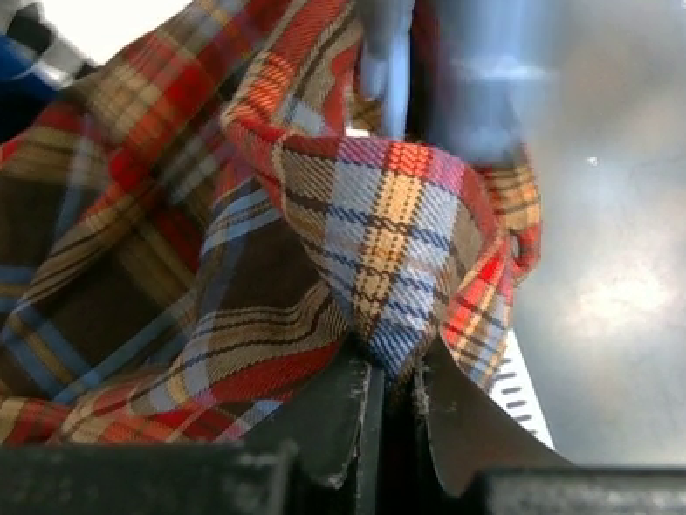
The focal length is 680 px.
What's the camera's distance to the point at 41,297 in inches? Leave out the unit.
13
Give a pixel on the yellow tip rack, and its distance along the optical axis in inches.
Not in this picture.
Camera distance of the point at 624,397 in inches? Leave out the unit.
20
